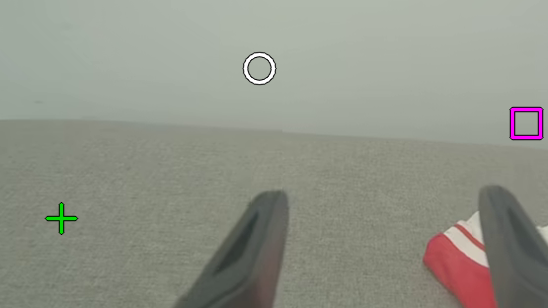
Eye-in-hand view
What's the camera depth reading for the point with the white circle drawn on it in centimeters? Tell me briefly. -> 65.6 cm or so.
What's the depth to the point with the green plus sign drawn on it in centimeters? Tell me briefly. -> Approximately 37.1 cm.
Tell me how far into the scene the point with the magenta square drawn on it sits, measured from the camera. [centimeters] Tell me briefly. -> I'd say 62.5 cm.
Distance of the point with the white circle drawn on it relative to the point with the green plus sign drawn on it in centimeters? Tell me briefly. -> Around 34.8 cm, point to point.
